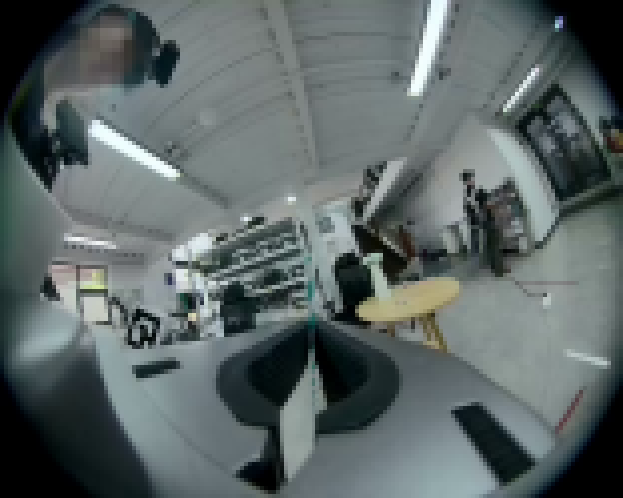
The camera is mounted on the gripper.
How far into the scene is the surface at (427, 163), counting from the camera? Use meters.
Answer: 3.24m
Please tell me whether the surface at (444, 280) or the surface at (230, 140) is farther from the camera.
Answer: the surface at (230, 140)
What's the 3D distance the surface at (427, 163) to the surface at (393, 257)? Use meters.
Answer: 3.06m
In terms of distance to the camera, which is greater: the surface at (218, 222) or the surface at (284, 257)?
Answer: the surface at (218, 222)
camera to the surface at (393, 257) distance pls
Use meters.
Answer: 4.52m
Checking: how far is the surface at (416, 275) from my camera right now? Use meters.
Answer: 1.52m
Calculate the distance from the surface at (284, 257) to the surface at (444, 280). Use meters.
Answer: 2.16m
